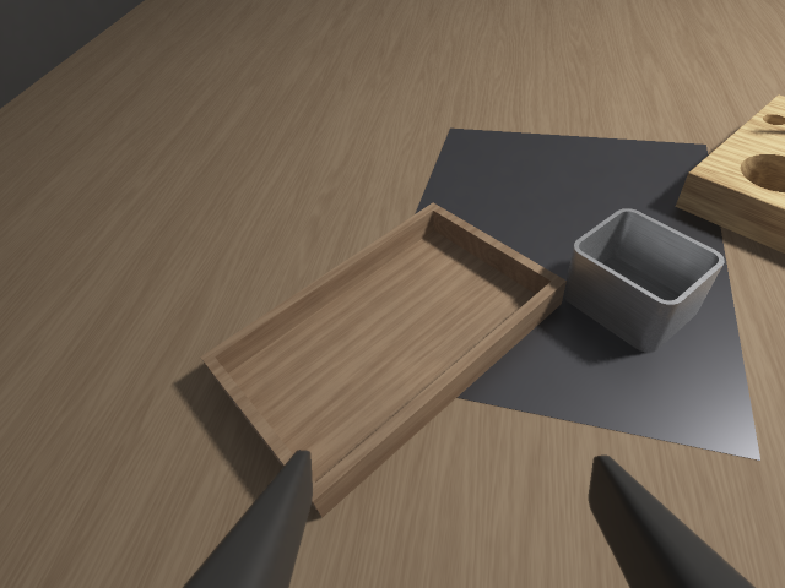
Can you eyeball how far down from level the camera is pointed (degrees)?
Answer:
roughly 48 deg
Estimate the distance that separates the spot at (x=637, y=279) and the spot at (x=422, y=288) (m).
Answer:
roughly 0.163 metres
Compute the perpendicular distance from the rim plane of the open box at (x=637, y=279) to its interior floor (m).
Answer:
roughly 0.047 metres
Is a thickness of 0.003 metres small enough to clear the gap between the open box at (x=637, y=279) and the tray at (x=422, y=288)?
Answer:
yep
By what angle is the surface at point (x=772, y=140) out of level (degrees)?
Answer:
roughly 0 deg
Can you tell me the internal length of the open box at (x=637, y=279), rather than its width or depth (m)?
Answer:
roughly 0.072 metres
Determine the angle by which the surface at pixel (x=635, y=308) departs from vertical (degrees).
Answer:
roughly 0 deg
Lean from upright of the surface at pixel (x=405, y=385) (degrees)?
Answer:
roughly 90 deg
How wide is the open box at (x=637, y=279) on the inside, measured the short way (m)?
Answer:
roughly 0.058 metres
